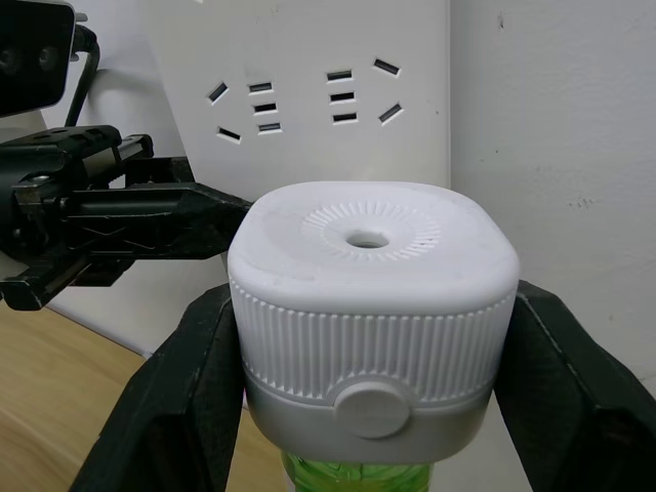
**Can you estimate how wide the mosquito repellent heater actually is? Answer in m. Return JSON.**
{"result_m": 0.050}

**What's the distance to the mosquito repellent heater from the camera position? Answer in m. Return JSON.**
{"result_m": 0.064}

